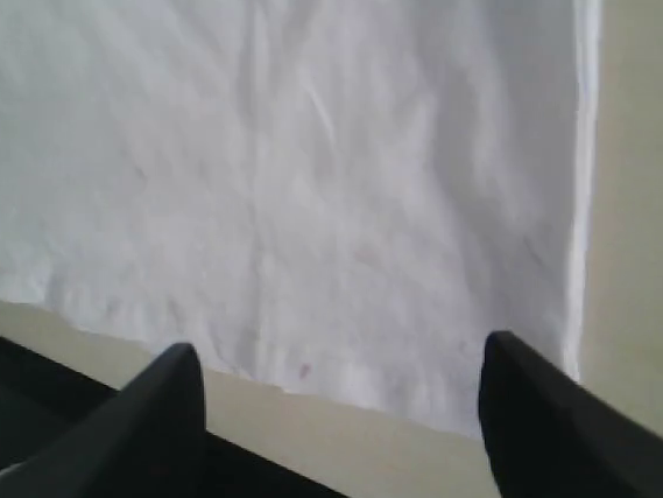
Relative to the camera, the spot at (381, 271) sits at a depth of 21.6 centimeters.
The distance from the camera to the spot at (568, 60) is 15.9 centimeters.
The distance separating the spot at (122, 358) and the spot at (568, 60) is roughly 27.4 centimeters.
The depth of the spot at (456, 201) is 19.1 centimeters.
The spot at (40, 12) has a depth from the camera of 25.2 centimeters.
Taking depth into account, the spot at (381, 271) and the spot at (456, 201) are 4.2 centimeters apart.
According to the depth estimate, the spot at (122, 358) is 32.8 centimeters from the camera.
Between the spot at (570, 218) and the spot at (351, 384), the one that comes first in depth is the spot at (570, 218).
